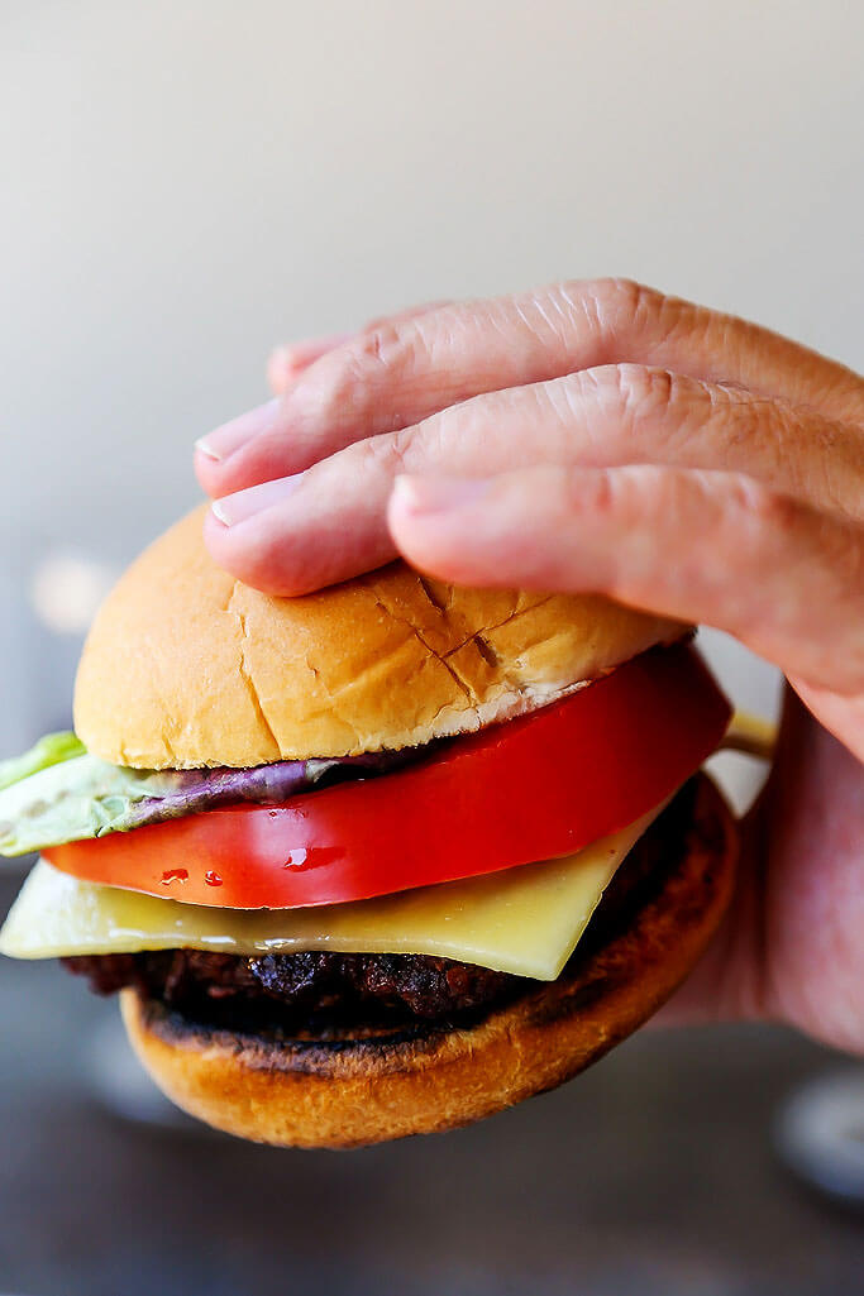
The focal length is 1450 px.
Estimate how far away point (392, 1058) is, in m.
0.189
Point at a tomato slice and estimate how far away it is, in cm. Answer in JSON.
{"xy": [439, 806], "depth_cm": 18.2}
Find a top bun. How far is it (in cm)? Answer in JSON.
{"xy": [324, 660], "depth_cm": 18.2}
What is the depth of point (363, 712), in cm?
18.2
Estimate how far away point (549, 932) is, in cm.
18.4
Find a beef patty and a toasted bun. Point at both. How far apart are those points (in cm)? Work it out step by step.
Beef patty: pixel (363, 975), depth ≈ 19.4 cm
Toasted bun: pixel (454, 1060), depth ≈ 18.8 cm
Gap across the image ≈ 1.6 cm
Depth gap = 19.4 − 18.8 = 0.6 cm
Total distance = √(gap across the image² + depth gap²) = √(1.6² + 0.6²) = 1.7 cm
